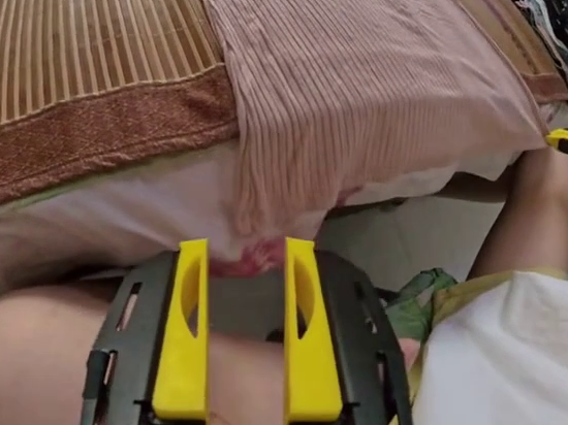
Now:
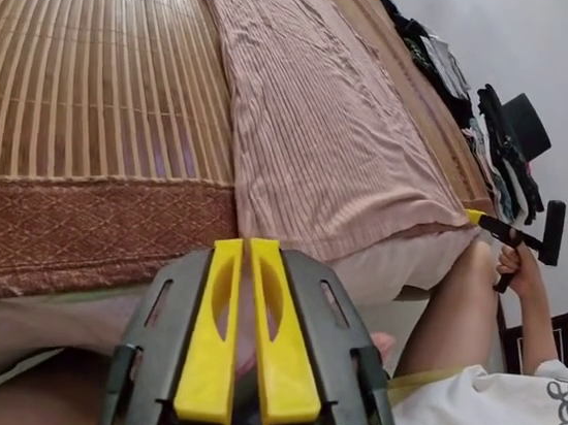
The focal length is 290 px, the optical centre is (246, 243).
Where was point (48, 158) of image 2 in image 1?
[14, 106]
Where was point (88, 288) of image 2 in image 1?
[43, 188]
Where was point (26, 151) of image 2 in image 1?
out of view
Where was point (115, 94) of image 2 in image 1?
[64, 40]
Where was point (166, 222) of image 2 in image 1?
[106, 123]
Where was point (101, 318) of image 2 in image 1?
[61, 213]
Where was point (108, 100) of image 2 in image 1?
[59, 47]
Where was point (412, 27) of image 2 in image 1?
out of view
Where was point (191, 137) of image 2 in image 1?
[132, 49]
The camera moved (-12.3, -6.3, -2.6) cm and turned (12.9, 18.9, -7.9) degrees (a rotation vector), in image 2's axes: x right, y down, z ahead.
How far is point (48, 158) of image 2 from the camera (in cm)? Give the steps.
Same point in image 1: (14, 106)
Lens distortion: too large to triangulate
Depth ~ 18.5 cm
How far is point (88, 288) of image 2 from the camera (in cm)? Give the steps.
Same point in image 1: (43, 188)
Lens distortion: too large to triangulate
Depth ~ 18.1 cm
